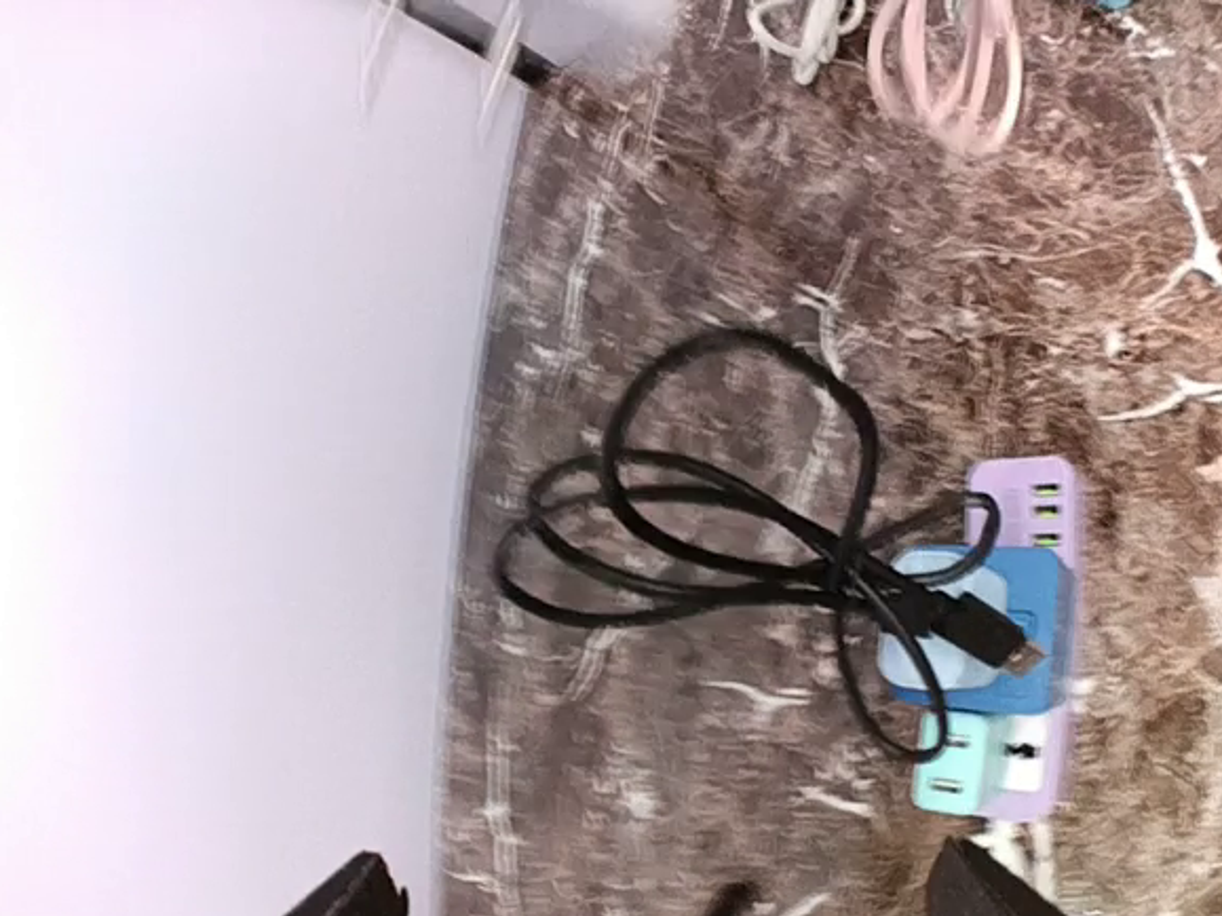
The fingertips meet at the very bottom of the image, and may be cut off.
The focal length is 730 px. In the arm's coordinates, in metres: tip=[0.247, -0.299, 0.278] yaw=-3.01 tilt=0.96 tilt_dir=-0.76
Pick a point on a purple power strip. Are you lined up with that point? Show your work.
Purple power strip: at (1014, 480)
Spot straight below the gripper: (1047, 744)
Gap right in the picture ≈ -0.002 m
Gap up in the picture ≈ 0.117 m
Picture right, in the arm's axes = (cos(yaw), sin(yaw)) = (cos(-3.01), sin(-3.01)) = (-0.991, -0.131)
Picture up, in the arm's axes = (-sin(yaw), cos(yaw)) = (0.131, -0.991)
Move = gap right · picture right + gap up · picture up = -0.002 · (-0.991, -0.131) + 0.117 · (0.131, -0.991) = (0.017, -0.116) m
New position = tip + move = (0.247, -0.299) + (0.017, -0.116) = (0.264, -0.415) m
Distance to move = √(0.017² + (-0.116)²) = 0.117 m
Lined up (within 0.02 m)? 0.117 ≥ 0.02, so no
